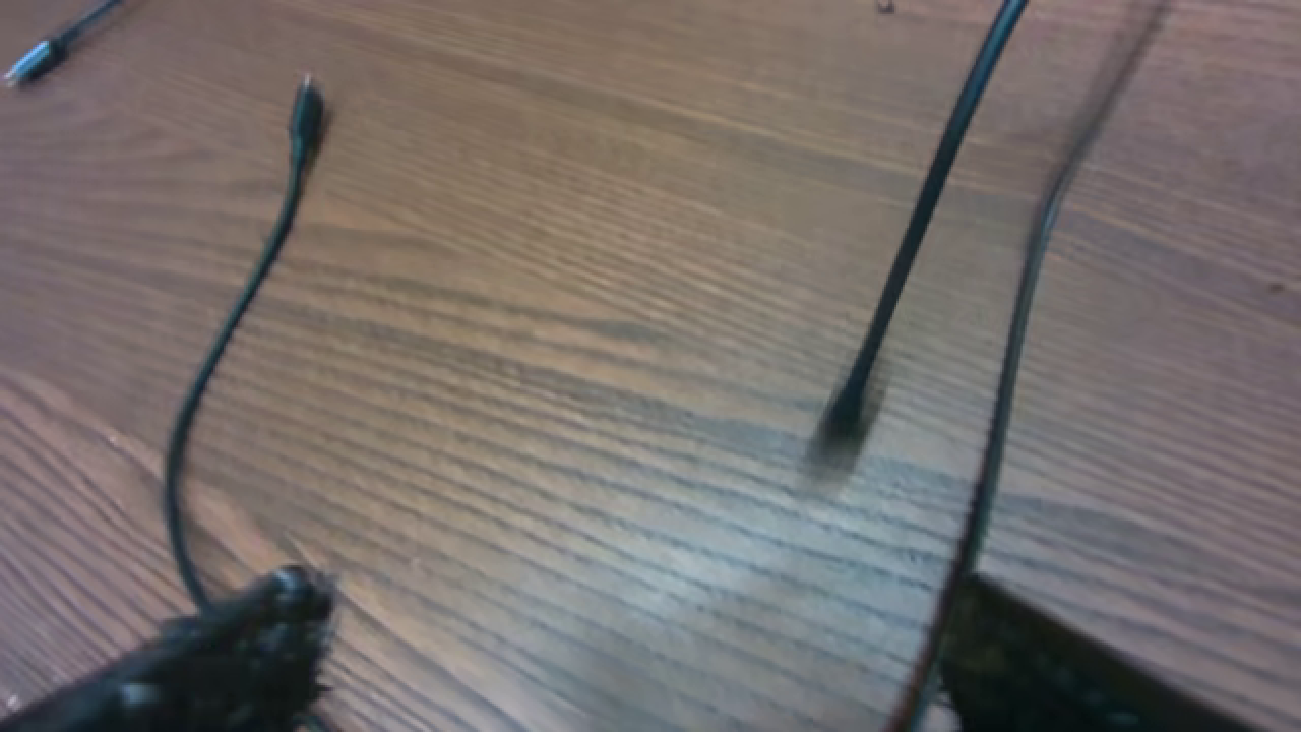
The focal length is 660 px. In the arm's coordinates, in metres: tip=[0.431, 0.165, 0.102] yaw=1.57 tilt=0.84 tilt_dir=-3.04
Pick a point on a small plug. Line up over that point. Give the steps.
Small plug: at (47, 53)
Spot straight below the gripper: (687, 625)
Gap right in the picture ≈ -0.328 m
Gap up in the picture ≈ 0.276 m
Picture right, in the arm's axes = (cos(yaw), sin(yaw)) = (cos(1.57), sin(1.57)) = (0.001, 1.000)
Picture up, in the arm's axes = (-sin(yaw), cos(yaw)) = (-1.000, 0.001)
Move = gap right × picture right + gap up × picture up = -0.328 × (0.001, 1.000) + 0.276 × (-1.000, 0.001) = (-0.276, -0.328) m
New position = tip + move = (0.431, 0.165) + (-0.276, -0.328) = (0.155, -0.163) m
Distance to move = √((-0.276)² + (-0.328)²) = 0.429 m
Lined up to begin with (within 0.02 m)? 0.429 ≥ 0.02, so no
